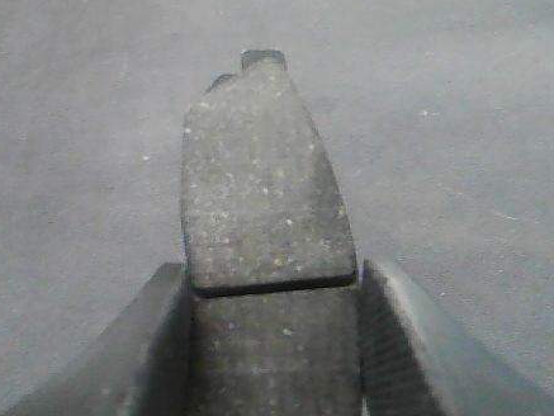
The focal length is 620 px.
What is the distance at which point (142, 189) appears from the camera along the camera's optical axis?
528 millimetres

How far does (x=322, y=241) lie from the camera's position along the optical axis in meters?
0.125

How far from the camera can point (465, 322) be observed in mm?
423

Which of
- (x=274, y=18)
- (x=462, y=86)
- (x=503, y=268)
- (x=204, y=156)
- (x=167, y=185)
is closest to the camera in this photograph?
(x=204, y=156)

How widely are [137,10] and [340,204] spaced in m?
0.704

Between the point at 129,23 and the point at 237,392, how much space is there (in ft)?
2.334

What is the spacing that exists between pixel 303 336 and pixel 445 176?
1.435ft

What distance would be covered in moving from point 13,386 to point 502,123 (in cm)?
45.9

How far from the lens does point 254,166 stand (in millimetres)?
159

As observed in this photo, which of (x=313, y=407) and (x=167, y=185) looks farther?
(x=167, y=185)

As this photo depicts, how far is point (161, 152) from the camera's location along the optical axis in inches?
22.24

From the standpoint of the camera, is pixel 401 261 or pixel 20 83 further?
pixel 20 83

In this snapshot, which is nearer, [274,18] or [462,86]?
[462,86]

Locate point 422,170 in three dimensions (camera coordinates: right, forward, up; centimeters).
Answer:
(12.5, 53.8, 3.2)

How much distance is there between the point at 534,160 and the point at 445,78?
0.146m

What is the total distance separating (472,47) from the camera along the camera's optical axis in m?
0.693

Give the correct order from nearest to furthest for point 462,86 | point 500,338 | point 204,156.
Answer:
1. point 204,156
2. point 500,338
3. point 462,86

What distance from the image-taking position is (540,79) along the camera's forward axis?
64.2 centimetres

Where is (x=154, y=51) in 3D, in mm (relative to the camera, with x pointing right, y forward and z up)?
(-141, 703, 179)

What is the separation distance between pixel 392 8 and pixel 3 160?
0.489 meters

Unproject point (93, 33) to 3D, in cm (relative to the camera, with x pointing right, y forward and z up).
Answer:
(-22.2, 73.8, 21.0)

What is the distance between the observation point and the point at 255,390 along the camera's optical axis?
118 mm

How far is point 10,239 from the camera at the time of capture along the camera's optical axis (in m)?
0.490
